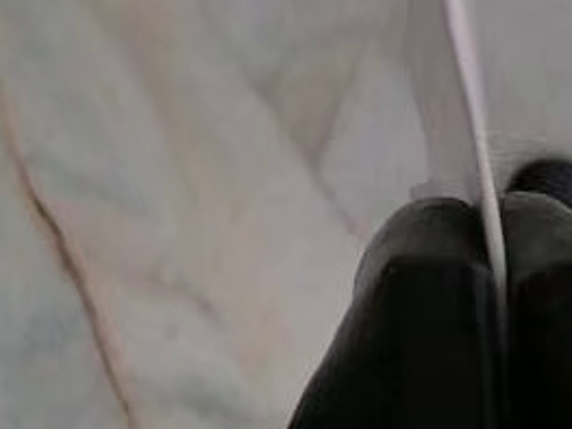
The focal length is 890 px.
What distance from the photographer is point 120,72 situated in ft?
2.194

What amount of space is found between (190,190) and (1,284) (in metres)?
0.166

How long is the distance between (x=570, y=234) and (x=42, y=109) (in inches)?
25.51

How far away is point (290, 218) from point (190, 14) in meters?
0.166

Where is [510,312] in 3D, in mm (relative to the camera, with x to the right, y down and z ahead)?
(19, 8, 72)

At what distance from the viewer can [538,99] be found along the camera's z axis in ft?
1.959

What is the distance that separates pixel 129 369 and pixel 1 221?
148mm

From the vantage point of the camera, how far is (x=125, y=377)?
0.693 metres

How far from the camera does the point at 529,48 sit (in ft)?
1.954

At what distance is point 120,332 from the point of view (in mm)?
690

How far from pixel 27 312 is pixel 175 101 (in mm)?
198

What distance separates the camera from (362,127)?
631 millimetres

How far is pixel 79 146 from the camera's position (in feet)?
2.239

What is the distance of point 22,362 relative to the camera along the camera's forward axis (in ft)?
2.332

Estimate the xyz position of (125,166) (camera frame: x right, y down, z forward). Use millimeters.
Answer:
(-117, -36, 676)

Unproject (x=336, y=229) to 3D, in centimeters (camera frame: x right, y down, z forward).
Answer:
(3.7, 1.1, 64.3)

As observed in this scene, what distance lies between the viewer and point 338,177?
2.096ft
